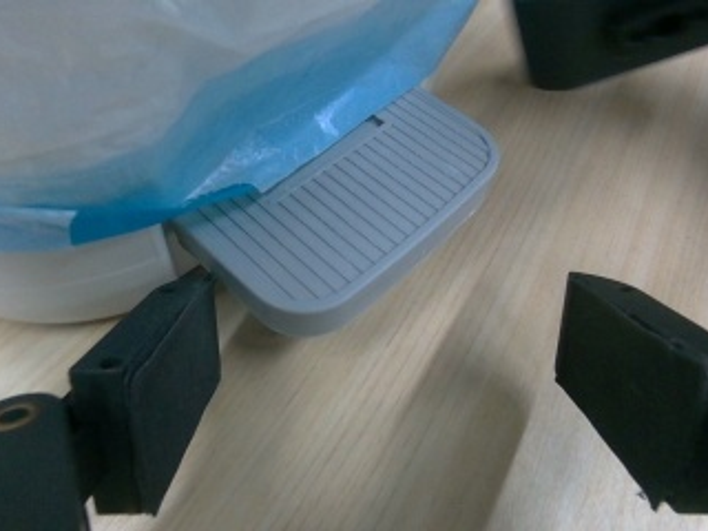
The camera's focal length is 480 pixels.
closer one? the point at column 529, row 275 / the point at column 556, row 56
the point at column 556, row 56

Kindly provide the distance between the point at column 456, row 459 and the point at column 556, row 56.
roughly 9.0cm

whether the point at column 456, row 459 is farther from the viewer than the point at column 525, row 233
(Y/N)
N

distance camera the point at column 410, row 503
roughly 10.1cm

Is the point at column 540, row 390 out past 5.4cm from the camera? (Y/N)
Y

